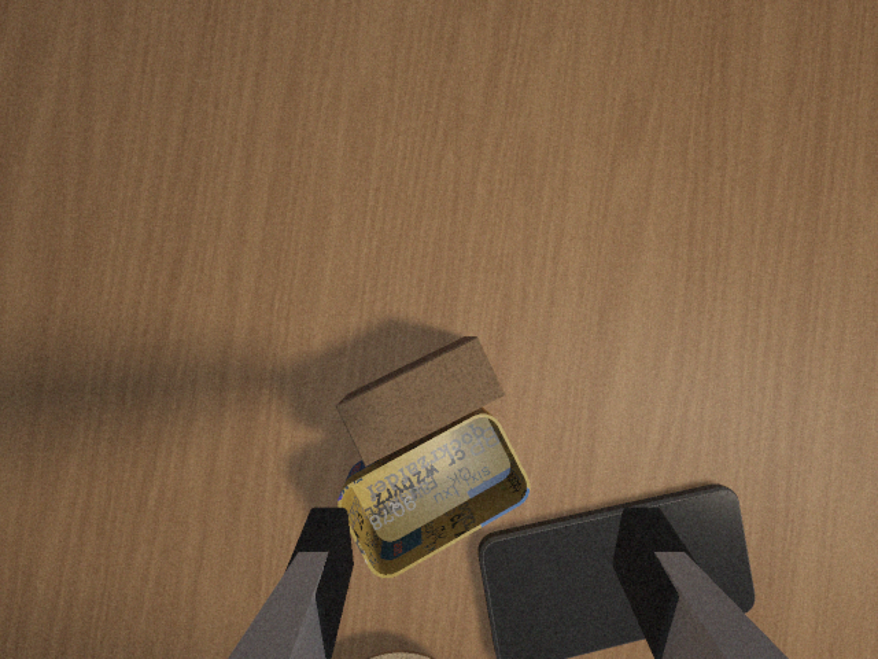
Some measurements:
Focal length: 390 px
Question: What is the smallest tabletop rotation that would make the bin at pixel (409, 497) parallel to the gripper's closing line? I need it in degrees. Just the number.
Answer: 27

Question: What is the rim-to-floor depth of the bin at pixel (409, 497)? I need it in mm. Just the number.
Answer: 30

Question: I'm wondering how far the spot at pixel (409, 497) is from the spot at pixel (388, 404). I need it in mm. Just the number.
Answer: 71

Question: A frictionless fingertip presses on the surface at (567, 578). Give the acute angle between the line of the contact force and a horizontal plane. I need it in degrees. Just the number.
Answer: 90

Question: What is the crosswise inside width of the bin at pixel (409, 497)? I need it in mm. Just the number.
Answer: 46

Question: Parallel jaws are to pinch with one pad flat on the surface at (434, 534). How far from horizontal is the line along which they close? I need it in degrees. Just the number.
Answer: 0

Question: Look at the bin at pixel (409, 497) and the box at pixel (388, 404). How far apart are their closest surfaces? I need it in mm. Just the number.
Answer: 4

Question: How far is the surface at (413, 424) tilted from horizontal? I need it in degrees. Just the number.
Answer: 0

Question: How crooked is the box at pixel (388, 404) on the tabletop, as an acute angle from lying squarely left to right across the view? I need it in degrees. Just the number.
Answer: 26

